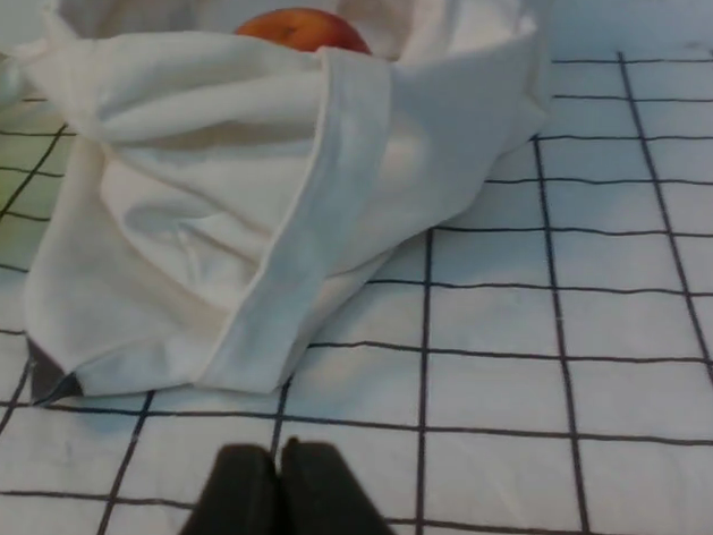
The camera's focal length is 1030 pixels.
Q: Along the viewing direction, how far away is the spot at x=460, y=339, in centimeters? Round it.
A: 41 cm.
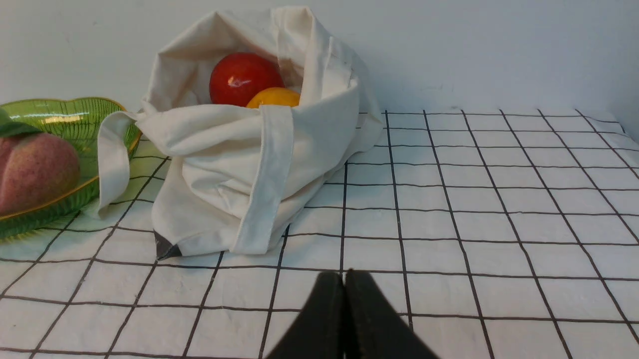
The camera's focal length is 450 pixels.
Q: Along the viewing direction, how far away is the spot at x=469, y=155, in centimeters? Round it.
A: 52 cm.
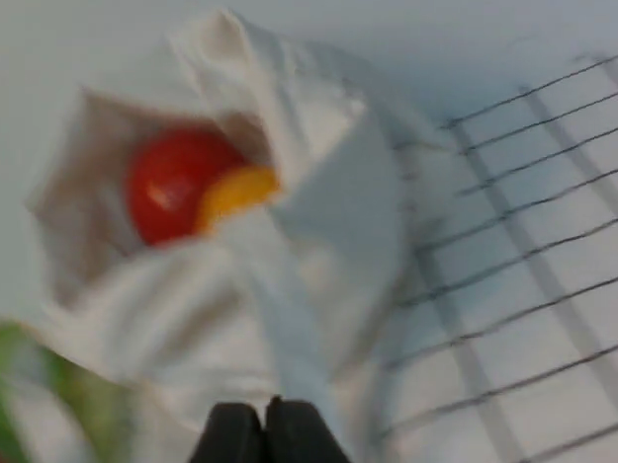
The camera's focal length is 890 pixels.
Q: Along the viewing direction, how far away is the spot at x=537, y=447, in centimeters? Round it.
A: 38 cm.
